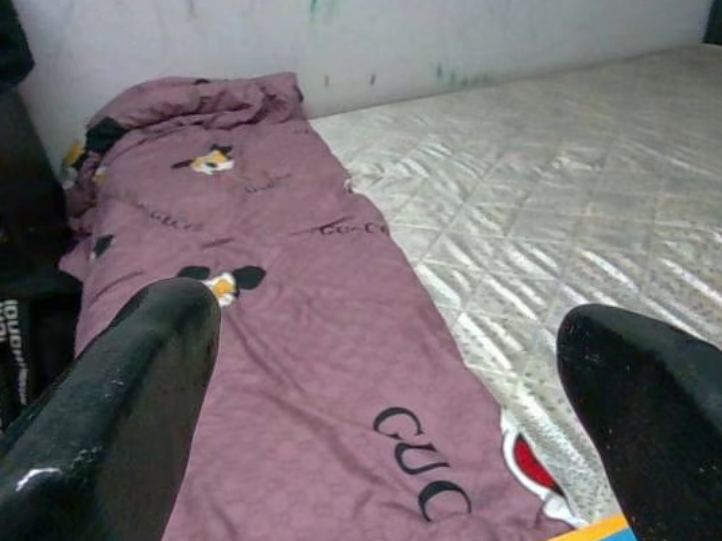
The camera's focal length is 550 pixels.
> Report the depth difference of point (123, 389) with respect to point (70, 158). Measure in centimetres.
-114.3 cm
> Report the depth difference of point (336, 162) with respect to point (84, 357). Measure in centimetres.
100.5 cm
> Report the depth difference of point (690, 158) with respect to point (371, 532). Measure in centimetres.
59.6 cm
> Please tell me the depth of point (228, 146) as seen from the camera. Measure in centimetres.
115.8 cm
